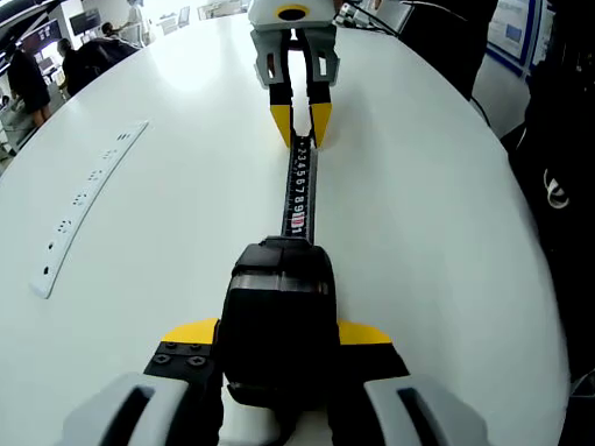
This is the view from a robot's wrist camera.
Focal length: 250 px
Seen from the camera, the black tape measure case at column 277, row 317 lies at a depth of 7.9 cm.
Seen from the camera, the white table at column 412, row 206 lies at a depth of 21.1 cm.
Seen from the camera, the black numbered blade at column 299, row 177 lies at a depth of 22.3 cm.
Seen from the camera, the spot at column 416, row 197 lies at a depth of 21.7 cm.
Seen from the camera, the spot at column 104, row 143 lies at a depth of 28.9 cm.
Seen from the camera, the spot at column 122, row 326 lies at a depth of 14.4 cm.
